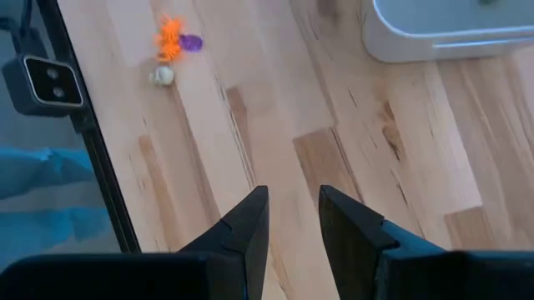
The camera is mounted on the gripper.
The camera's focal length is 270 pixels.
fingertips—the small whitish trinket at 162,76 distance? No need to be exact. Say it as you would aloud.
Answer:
twenty centimetres
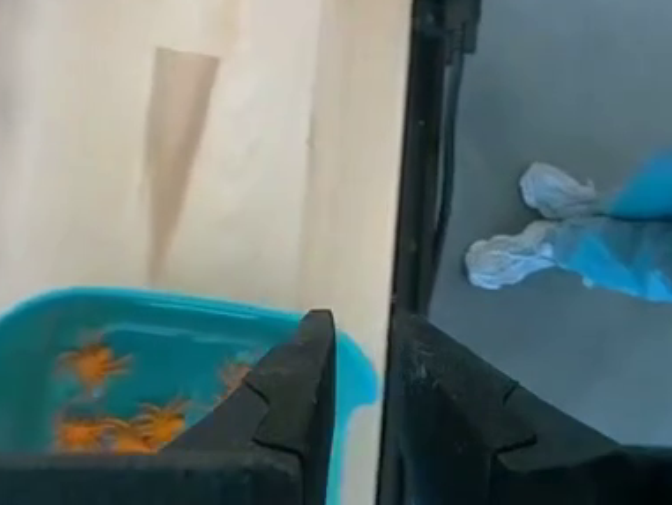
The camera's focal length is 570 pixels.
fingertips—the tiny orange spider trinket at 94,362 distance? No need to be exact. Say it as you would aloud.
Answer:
nineteen centimetres
